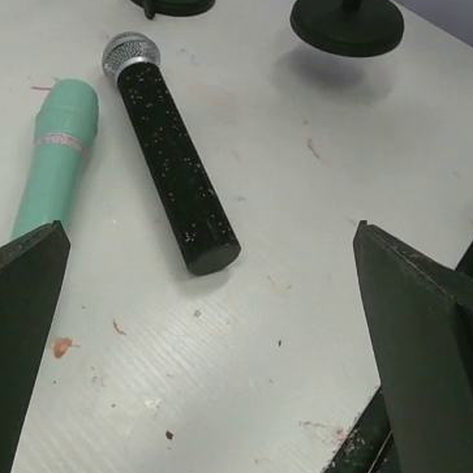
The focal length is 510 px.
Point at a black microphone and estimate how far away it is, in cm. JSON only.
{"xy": [200, 226], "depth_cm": 34.2}
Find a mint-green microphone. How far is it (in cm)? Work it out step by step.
Location: (67, 119)
Edge pixels: (33, 156), (82, 166)
Apparent span = √((82 - 33)² + (166 - 156)²) = 50 px
Real span ≈ 3.3 cm
Distance = focal length × real span / apparent span = 510 × 3.3 / 50 = 33.7 cm
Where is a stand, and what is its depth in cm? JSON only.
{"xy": [351, 21], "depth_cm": 48.0}
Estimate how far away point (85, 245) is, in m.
0.35
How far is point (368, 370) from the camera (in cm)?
33.6
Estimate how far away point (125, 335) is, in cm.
31.6
